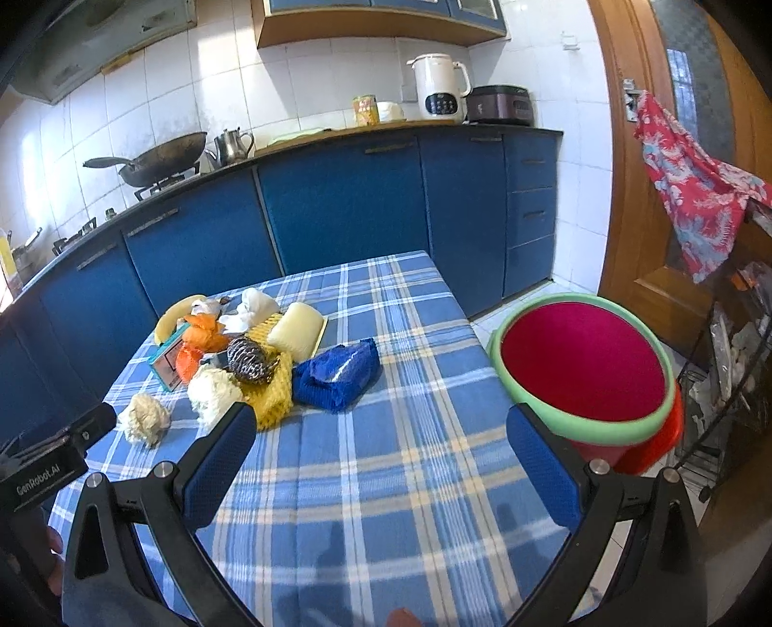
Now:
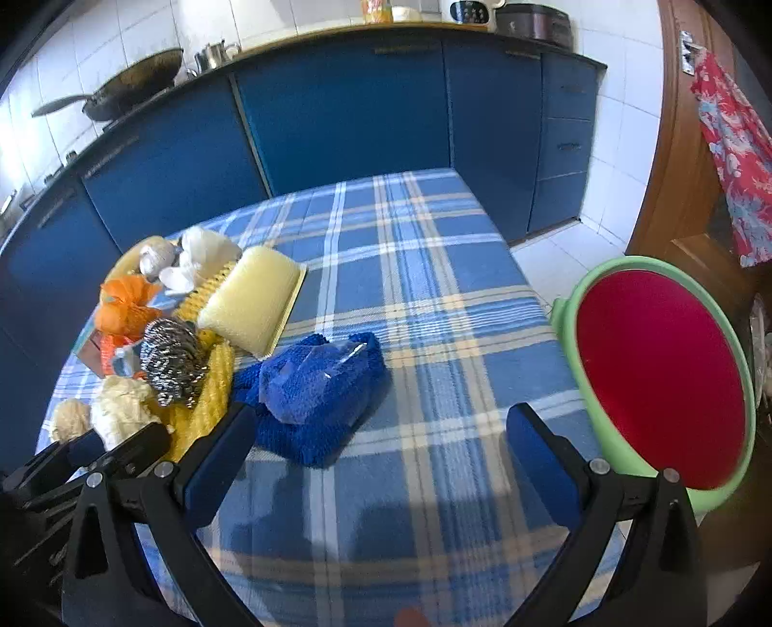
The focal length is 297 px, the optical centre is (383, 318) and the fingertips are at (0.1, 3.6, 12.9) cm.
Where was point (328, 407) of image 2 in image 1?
[350, 377]
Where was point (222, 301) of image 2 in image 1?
[282, 329]
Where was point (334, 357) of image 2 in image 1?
[352, 351]
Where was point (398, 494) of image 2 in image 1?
[389, 420]
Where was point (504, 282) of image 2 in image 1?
[450, 318]
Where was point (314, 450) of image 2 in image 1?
[342, 399]
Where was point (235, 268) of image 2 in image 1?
[286, 313]
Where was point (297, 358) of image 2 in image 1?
[332, 353]
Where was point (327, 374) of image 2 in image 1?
[349, 359]
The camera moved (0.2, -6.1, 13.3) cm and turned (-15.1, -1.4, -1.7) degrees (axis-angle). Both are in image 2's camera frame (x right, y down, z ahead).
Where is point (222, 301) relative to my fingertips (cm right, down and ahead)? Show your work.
In image 1: (282, 329)
Lens distortion: too large to triangulate
Depth by eye ≈ 17.0 cm
Right of the camera ≈ -10.3 cm
Down from the camera ≈ -1.1 cm
From the fingertips = (right, down, depth) − fingertips = (-10.3, -1.1, 17.0) − (0.1, 3.6, 12.9) = (-10.4, -4.7, 4.1) cm
Is that point where the fingertips would close? no
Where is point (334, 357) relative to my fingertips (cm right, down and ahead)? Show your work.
In image 1: (352, 351)
Lens distortion: small
Without the rotation = (352, 351) rotated by (15.1, 1.4, 1.7) degrees = (359, 271)
Parallax in y = 271 − 357 = -86 px
Pixels from centre = 271 − 318 = -47 px
Depth = (focal length × move down − pixels from centre × move ahead) ÷ parallax = (297 × (-6.1) − (-47) × 13.3) ÷ (-86) = (-1811.7 − (-625.1)) ÷ (-86) = -1186.6 ÷ (-86) = 13.8 cm
Right of the camera = (x − centre x) × depth ÷ focal length = (334 − 383) × 13.8 ÷ 297 = -2.3 cm
Down from the camera = (y − centre y) × depth ÷ focal length = (357 − 318) × 13.8 ÷ 297 = 1.8 cm
From the fingertips = (right, down, depth) − fingertips = (-2.3, 1.8, 13.8) − (0.1, 3.6, 12.9) = (-2.4, -1.8, 0.9) cm
Is that point where the fingertips would close? maybe
